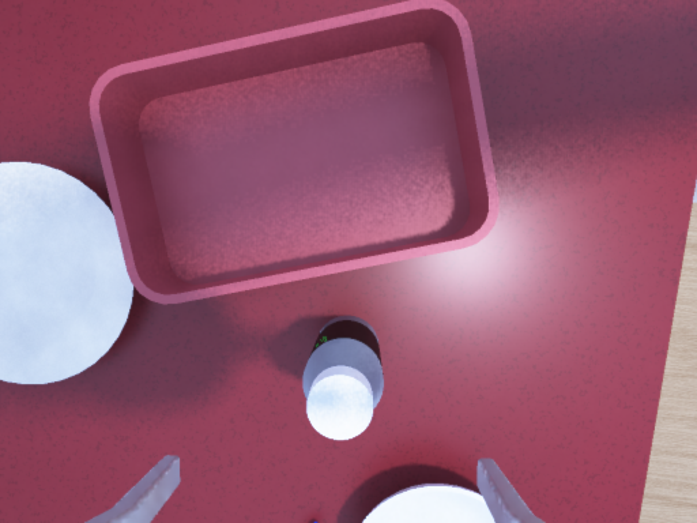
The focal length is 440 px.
Depth order question: does the bottle located at <343, 377> come after the plate located at <56, 275> going away from the camera? Answer: No.
Taking depth into account, what's the distance between the tray located at <297, 151> and the plate located at <56, 275>? Answer: About 18 cm.
does the tray located at <297, 151> sit further than 70 cm away from the lens Answer: No.
At what distance from the camera does the spot at pixel <177, 416> appear? Answer: About 30 cm.
Guess how far the spot at pixel <613, 511> is from the lens. Answer: About 30 cm.
